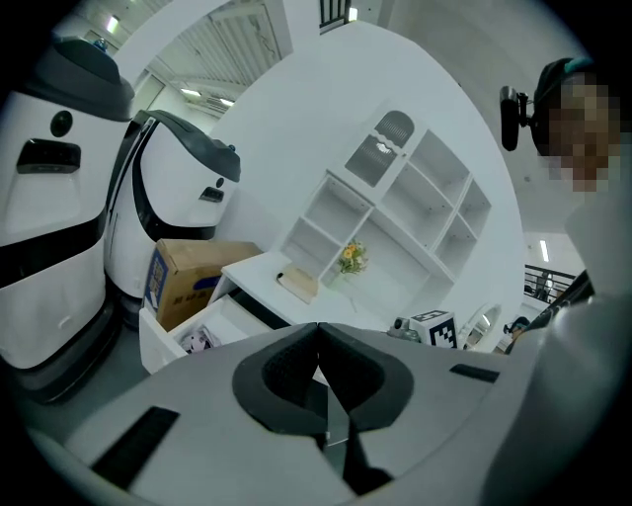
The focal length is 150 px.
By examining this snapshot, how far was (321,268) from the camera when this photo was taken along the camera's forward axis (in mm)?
1004

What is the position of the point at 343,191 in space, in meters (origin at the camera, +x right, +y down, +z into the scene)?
(0.143, -0.334, 0.777)

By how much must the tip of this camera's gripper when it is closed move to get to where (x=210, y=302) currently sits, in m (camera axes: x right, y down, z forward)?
(-0.376, 0.123, 0.329)

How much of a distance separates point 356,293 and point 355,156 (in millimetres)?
862

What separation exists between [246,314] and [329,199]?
813mm

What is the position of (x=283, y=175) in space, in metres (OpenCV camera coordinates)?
(-0.235, -0.543, 0.973)

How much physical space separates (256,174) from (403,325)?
3.916 feet

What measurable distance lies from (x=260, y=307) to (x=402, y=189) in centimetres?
112.8

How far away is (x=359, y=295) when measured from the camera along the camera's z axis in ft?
3.35

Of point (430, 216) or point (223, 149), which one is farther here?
point (430, 216)

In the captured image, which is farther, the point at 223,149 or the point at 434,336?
the point at 223,149

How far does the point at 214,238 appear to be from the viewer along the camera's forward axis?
1039 mm

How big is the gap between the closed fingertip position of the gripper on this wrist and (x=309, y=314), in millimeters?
425

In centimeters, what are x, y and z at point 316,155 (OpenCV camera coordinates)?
(-0.4, -68.0, 94.3)

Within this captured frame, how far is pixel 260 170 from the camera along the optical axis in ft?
3.21

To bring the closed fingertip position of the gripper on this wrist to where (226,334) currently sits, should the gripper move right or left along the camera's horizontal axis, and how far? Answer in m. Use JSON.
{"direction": "left", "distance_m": 0.313}

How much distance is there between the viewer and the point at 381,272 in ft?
3.29

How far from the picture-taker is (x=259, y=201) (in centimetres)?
100.2

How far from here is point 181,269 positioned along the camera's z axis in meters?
0.37

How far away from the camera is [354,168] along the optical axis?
0.69m

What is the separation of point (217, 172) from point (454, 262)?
1495 millimetres

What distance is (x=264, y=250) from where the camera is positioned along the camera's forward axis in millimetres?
1034

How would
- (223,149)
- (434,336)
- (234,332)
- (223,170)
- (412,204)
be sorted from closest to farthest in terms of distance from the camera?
(434,336)
(234,332)
(223,149)
(223,170)
(412,204)

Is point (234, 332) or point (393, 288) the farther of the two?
point (393, 288)

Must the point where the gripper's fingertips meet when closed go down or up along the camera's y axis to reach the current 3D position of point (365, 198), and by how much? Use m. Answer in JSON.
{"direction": "up", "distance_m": 0.326}

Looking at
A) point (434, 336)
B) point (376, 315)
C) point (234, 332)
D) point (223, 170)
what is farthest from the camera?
point (376, 315)

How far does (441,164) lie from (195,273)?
152.0cm
